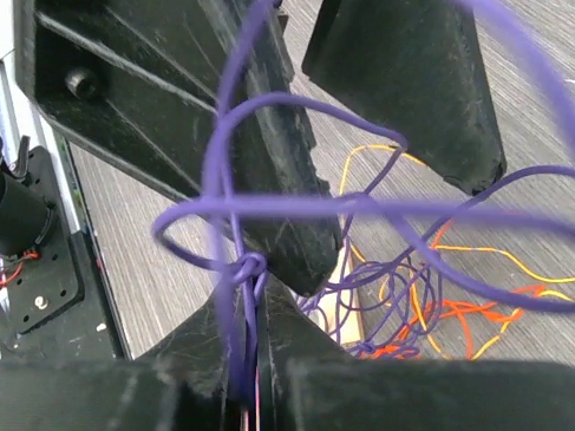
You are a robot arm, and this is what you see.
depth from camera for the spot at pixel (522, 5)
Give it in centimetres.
roughly 39.6 centimetres
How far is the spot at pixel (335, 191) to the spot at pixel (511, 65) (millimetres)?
roughly 156 millimetres
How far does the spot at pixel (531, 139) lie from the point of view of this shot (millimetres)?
roughly 344 millimetres
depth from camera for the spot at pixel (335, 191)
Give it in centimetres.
roughly 37.9 centimetres
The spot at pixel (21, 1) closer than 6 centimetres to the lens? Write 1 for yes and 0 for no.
0
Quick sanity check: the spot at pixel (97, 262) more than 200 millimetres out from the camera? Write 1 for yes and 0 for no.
1
